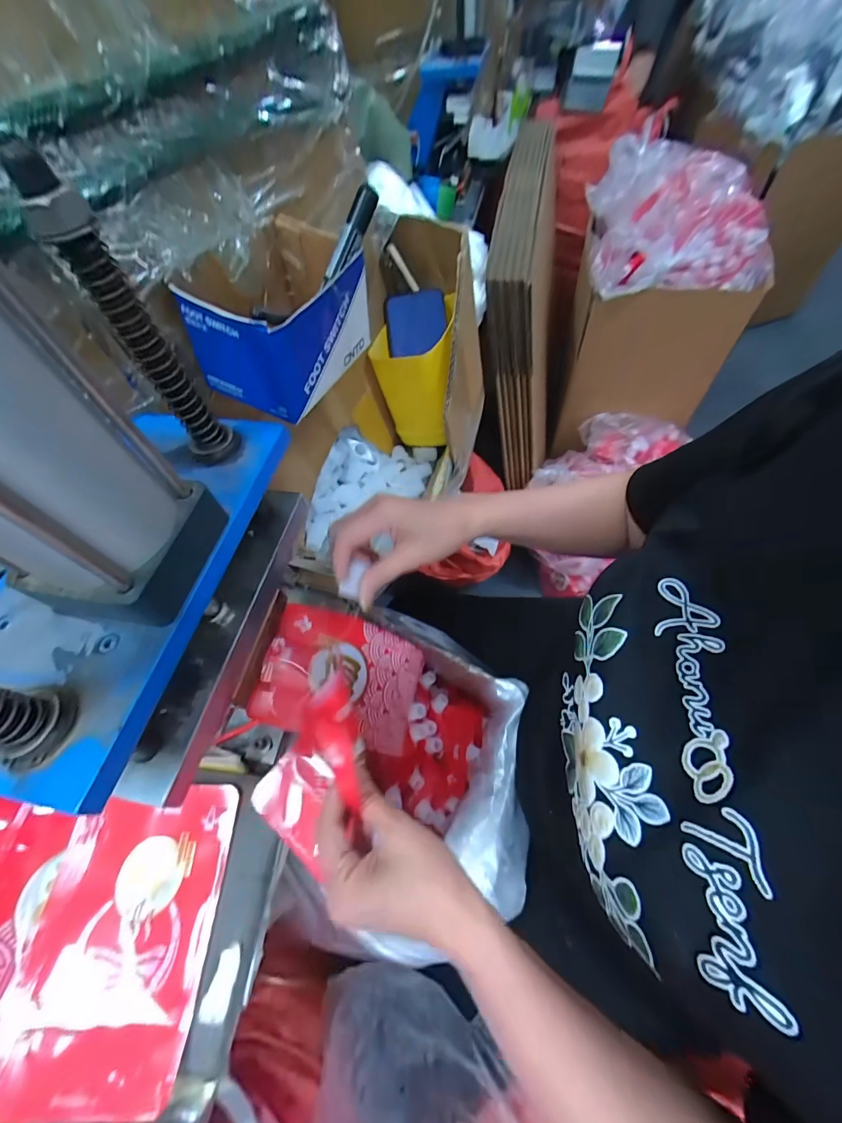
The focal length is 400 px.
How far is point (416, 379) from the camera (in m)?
0.484
